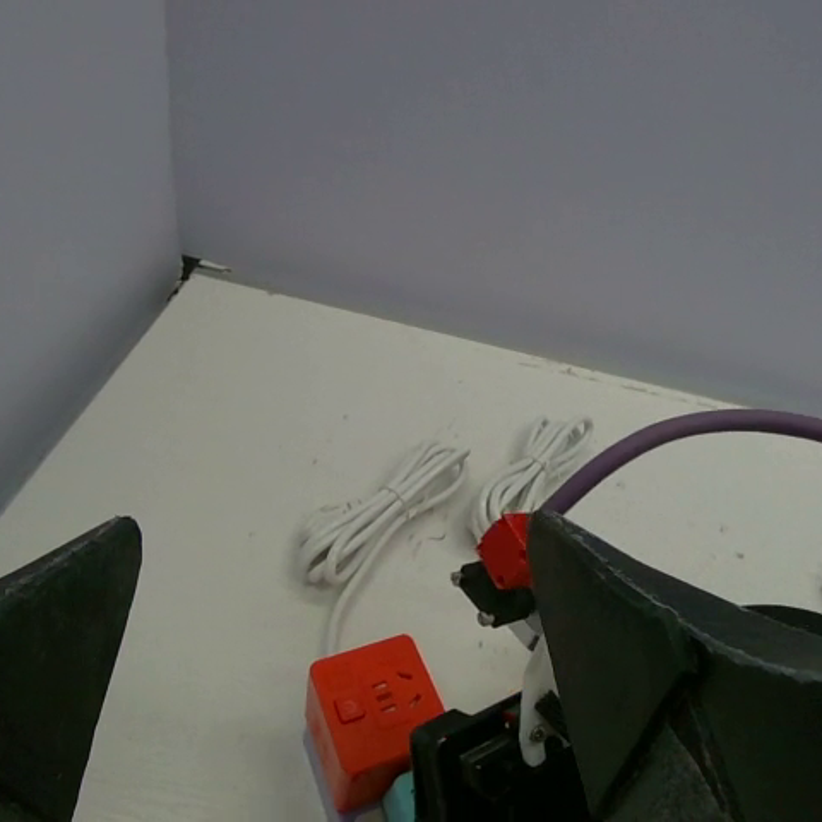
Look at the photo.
Q: the depth at the red cube socket at pixel column 370, row 692, in mm? Just the number.
A: 335
Q: Before I do anything, I need to know how wide the red cube socket at pixel column 370, row 692 is. Measure in mm. Just the number.
A: 68
